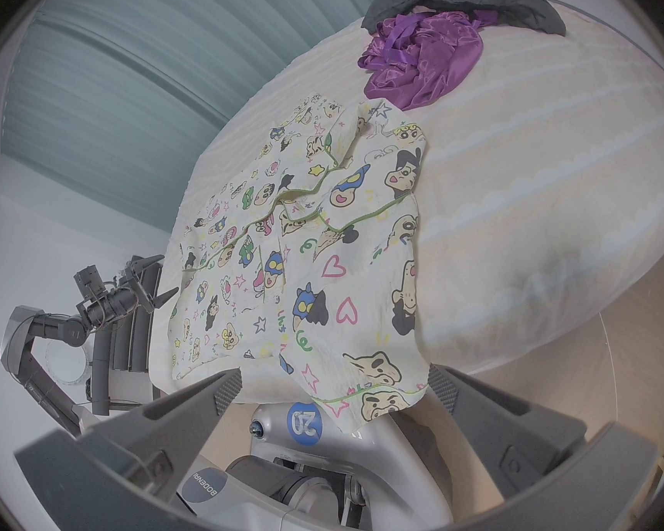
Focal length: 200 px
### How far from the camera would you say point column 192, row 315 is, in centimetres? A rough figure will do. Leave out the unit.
37

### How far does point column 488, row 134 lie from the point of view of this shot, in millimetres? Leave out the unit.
150

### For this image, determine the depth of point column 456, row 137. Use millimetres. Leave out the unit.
171

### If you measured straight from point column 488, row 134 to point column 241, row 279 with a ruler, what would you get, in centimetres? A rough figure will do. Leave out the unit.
37

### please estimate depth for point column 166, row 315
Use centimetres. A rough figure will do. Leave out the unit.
52

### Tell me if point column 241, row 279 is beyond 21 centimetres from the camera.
Yes.

